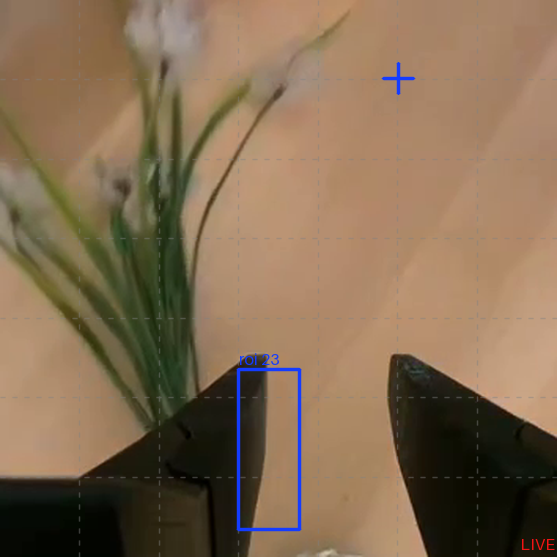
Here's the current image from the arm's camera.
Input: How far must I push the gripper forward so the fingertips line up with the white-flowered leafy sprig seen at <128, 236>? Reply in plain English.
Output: Something like 117 millimetres.
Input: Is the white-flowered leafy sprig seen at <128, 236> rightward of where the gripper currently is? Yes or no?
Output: No.
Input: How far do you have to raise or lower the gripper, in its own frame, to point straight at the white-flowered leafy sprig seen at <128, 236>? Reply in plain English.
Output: Target offset 1 millimetre up.
